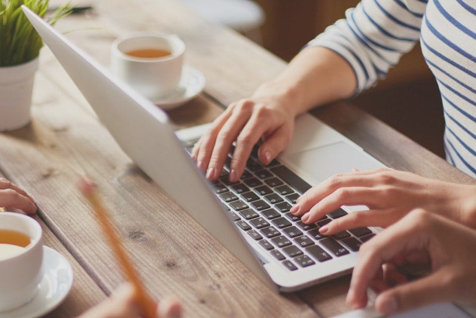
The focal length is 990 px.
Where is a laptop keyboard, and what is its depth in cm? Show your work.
Pixel: (275, 216)
Endpoints: (185, 148), (341, 255)
Size in pixels = sqrt((341 - 185)^2 + (255 - 148)^2) = 189 px
Actual size: about 19.6 cm
Depth = focal length * actual size / size in pixels = 990 * 19.6 / 189 = 102.7 cm
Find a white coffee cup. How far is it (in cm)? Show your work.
Pixel: (149, 68)
Endpoints: (111, 53), (181, 72)
Size in pixels = sqrt((181 - 111)^2 + (72 - 53)^2) = 73 px
Actual size: about 9.4 cm
Depth = focal length * actual size / size in pixels = 990 * 9.4 / 73 = 127.5 cm
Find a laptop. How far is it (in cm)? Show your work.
Pixel: (224, 202)
Endpoints: (25, 12), (355, 259)
Size in pixels = sqrt((355 - 25)^2 + (259 - 12)^2) = 412 px
Actual size: about 41.8 cm
Depth = focal length * actual size / size in pixels = 990 * 41.8 / 412 = 100.4 cm
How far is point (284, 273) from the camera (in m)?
0.943
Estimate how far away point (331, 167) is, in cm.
112.5
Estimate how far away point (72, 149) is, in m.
1.187
